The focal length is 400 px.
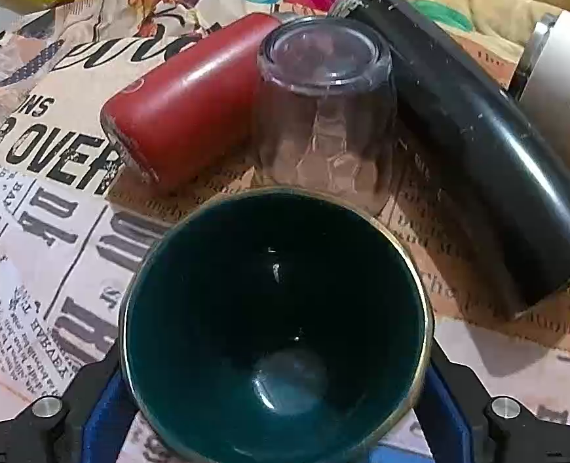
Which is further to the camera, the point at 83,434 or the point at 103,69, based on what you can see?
the point at 103,69

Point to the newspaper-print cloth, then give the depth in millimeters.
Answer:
(35,224), 220 millimeters

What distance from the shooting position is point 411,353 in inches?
3.46

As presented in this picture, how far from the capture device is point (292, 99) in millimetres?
145

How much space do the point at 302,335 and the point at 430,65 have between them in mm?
137

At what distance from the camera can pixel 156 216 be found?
0.21 metres

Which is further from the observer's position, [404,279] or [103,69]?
[103,69]

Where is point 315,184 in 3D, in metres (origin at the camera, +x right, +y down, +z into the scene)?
(0.013, -0.020, 0.174)

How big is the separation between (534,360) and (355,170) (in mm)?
124

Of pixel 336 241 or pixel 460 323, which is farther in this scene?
pixel 460 323

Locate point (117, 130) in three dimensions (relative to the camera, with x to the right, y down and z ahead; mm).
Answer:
(-77, -46, 172)

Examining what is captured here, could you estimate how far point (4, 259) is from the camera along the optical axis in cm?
20.9

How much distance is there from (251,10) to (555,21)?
1.232 ft

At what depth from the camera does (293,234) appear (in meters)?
0.12

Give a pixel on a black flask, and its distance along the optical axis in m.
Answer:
[474,158], 0.154 m

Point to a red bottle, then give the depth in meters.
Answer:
[179,106], 0.180 meters

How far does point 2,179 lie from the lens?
0.802 ft

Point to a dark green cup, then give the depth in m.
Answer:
(278,322), 0.133 m

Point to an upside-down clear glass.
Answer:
(323, 106)

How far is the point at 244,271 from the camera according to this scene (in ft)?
0.40

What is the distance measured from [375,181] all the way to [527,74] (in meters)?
0.11

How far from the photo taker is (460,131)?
6.24 inches
